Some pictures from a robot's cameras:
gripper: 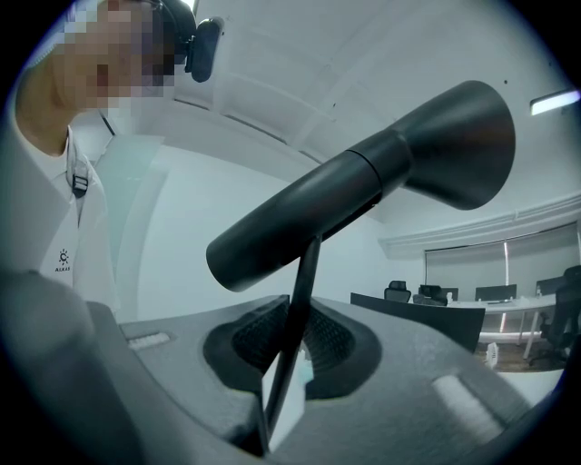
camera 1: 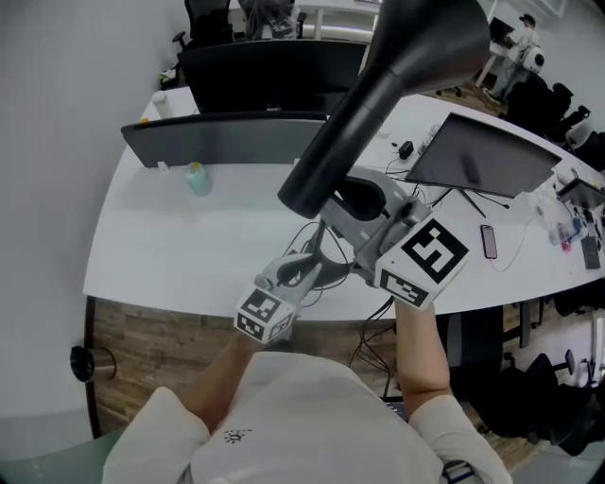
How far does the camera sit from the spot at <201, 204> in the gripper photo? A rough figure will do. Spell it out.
one hundred forty centimetres
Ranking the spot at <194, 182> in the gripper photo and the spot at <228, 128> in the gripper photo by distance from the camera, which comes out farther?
the spot at <228, 128> in the gripper photo
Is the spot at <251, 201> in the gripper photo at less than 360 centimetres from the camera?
yes
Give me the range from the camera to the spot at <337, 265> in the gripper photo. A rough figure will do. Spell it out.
two hundred eight centimetres
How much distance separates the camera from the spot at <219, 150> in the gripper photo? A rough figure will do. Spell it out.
one hundred sixty-seven centimetres
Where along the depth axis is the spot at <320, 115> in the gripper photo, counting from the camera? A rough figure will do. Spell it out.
one hundred sixty-three centimetres
